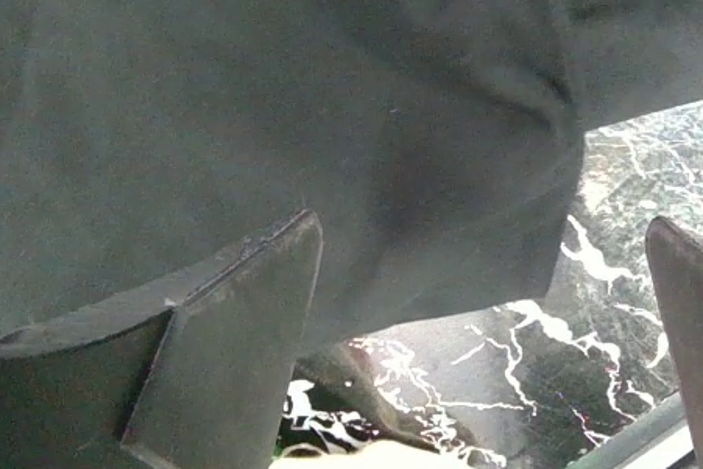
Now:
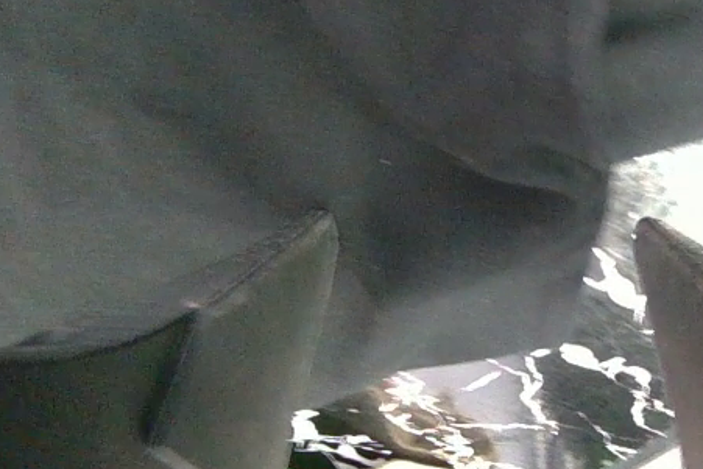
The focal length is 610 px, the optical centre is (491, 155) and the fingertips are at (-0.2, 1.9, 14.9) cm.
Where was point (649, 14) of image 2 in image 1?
[612, 0]
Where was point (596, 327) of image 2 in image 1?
[572, 299]
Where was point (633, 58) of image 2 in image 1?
[602, 32]
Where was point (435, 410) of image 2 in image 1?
[423, 385]
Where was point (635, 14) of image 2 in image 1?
[601, 0]
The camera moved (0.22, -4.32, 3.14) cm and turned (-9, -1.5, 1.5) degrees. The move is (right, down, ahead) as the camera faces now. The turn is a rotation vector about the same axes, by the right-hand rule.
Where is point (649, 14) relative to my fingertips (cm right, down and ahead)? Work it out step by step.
Same point in image 1: (612, 0)
Lens distortion: small
With the camera's turn undone = (612, 0) rotated by (9, 1.5, -1.5) degrees = (630, -112)
Parallax in y = -112 - 14 = -126 px
Pixels from centre = -112 - 155 = -267 px
Depth = (focal length * move down - pixels from centre * move ahead) / parallax = (610 * (-4.32) - (-267) * 3.14) / (-126) = (-2635.2 - (-838.38)) / (-126) = -1796.82 / (-126) = 14.3 cm
Right of the camera = (x - centre x) * depth / focal length = (649 - 491) * 14.3 / 610 = 3.7 cm
Down from the camera = (y - centre y) * depth / focal length = (14 - 155) * 14.3 / 610 = -3.3 cm
From the fingertips = (right, down, depth) - fingertips = (3.7, -3.3, 14.3) - (-0.2, 1.9, 14.9) = (3.9, -5.2, -0.6) cm
Between the fingers? no
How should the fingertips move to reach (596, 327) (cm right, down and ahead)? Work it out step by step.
Same point in image 1: (572, 299)
Lens distortion: small
With the camera's turn undone = (572, 299) rotated by (9, 1.5, -1.5) degrees = (589, 199)
Parallax in y = 199 - 327 = -128 px
Pixels from centre = 199 - 155 = 44 px
Depth = (focal length * move down - pixels from centre * move ahead) / parallax = (610 * (-4.32) - 44 * 3.14) / (-128) = (-2635.2 - 138.16) / (-128) = -2773.36 / (-128) = 21.7 cm
Right of the camera = (x - centre x) * depth / focal length = (596 - 491) * 21.7 / 610 = 3.7 cm
Down from the camera = (y - centre y) * depth / focal length = (327 - 155) * 21.7 / 610 = 6.1 cm
From the fingertips = (right, down, depth) - fingertips = (3.7, 6.1, 21.7) - (-0.2, 1.9, 14.9) = (3.9, 4.2, 6.8) cm
Between the fingers? no
